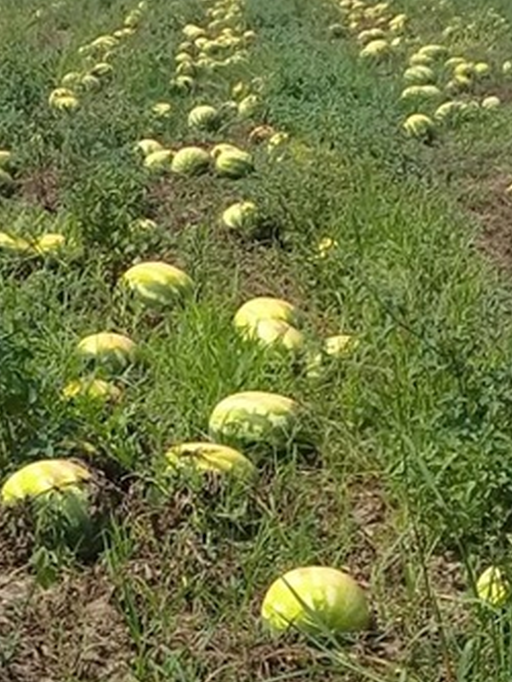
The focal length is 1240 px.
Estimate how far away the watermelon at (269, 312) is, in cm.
465.2
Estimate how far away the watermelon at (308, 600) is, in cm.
291.2
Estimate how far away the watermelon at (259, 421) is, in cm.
373.8
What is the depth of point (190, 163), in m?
7.41
